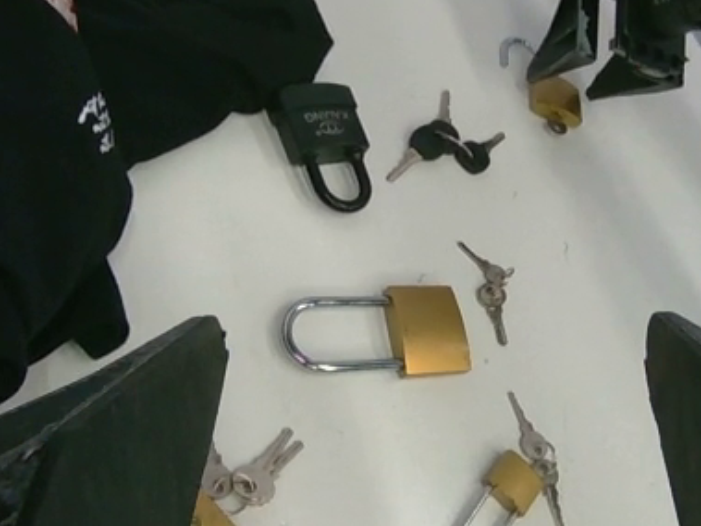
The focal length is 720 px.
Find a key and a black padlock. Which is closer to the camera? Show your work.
Key: pixel (254, 482), depth ≈ 35.2 cm
Black padlock: pixel (315, 117), depth ≈ 45.8 cm
Depths: 35.2 < 45.8
Closer: key
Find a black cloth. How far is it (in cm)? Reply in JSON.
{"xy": [2, 108], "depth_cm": 28.4}
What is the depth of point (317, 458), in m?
0.377
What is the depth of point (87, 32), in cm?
38.1
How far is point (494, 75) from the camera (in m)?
0.617
